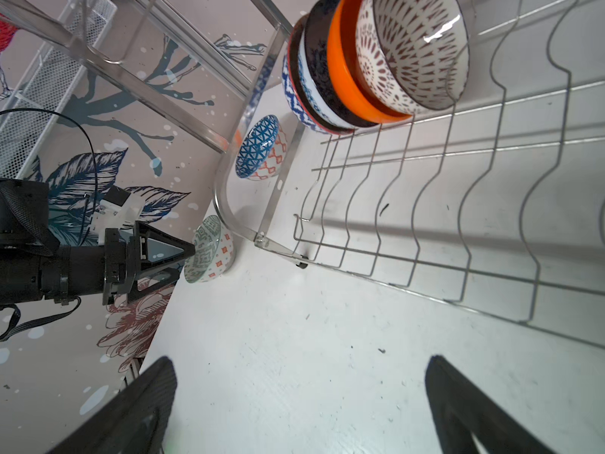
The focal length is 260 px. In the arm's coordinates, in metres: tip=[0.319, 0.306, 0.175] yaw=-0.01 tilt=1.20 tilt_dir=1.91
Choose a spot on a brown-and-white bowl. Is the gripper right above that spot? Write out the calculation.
Brown-and-white bowl: pixel (412, 36)
Spot straight below the gripper: (438, 388)
Error right in the image ≈ 0.081 m, ignoring height (the point only appears left of the landing spot because of the viewpoint)
Error up in the image ≈ 0.260 m
Image right, in the arm's axes = (cos(yaw), sin(yaw)) = (cos(-0.01), sin(-0.01)) = (1.000, -0.010)
Image up, in the arm's axes = (-sin(yaw), cos(yaw)) = (0.010, 1.000)
Move = error right × image right + error up × image up = 0.081 × (1.000, -0.010) + 0.260 × (0.010, 1.000) = (0.084, 0.259) m
Target = tip + move = (0.319, 0.306) + (0.084, 0.259) = (0.403, 0.565) m
Length of the move = √(0.084² + 0.259²) = 0.272 m
Lined up (within 0.02 m)? 0.272 ≥ 0.02, so no
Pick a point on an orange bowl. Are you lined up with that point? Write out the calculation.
Orange bowl: pixel (354, 92)
Spot straight below the gripper: (438, 388)
Error right in the image ≈ 0.028 m, ignoring height (the point only appears left of the landing spot because of the viewpoint)
Error up in the image ≈ 0.190 m
Image right, in the arm's axes = (cos(yaw), sin(yaw)) = (cos(-0.01), sin(-0.01)) = (1.000, -0.010)
Image up, in the arm's axes = (-sin(yaw), cos(yaw)) = (0.010, 1.000)
Move = error right × image right + error up × image up = 0.028 × (1.000, -0.010) + 0.190 × (0.010, 1.000) = (0.030, 0.190) m
Target = tip + move = (0.319, 0.306) + (0.030, 0.190) = (0.349, 0.496) m
Length of the move = √(0.030² + 0.190²) = 0.192 m
Lined up (within 0.02 m)? 0.192 ≥ 0.02, so no
